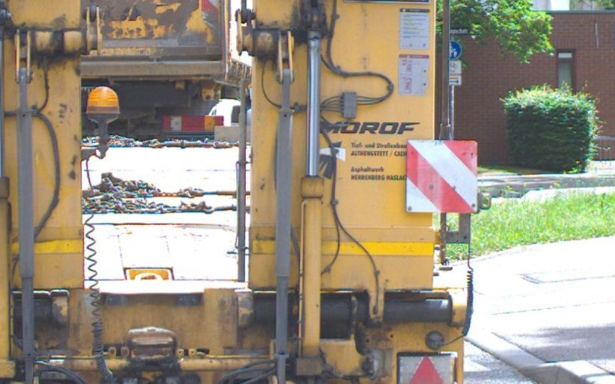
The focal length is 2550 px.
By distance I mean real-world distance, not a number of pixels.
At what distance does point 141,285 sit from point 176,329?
24 cm

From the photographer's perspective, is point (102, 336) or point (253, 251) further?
point (253, 251)

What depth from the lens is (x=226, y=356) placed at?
1002 centimetres

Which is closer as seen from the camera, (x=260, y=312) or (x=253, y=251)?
(x=260, y=312)

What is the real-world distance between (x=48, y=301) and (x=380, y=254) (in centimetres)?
129

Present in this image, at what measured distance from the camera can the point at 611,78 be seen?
6265 centimetres

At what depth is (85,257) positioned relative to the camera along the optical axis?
9785 millimetres

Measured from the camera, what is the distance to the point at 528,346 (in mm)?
14541

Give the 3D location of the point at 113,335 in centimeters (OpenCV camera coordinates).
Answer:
(-76, 56, 998)

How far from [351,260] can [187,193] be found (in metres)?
4.87

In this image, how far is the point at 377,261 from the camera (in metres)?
9.89

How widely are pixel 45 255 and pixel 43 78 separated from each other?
0.67m

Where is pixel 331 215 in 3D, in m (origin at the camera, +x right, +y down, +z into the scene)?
(0.09, 0.09, 9.80)

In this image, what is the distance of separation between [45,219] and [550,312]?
7095 mm

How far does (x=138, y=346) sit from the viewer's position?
33.0 feet

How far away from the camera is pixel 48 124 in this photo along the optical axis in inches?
376

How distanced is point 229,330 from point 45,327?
806 millimetres

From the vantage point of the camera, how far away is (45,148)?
9552 mm

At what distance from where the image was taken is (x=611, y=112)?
5721 cm

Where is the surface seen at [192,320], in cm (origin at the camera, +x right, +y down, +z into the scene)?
(-45, 50, 1000)
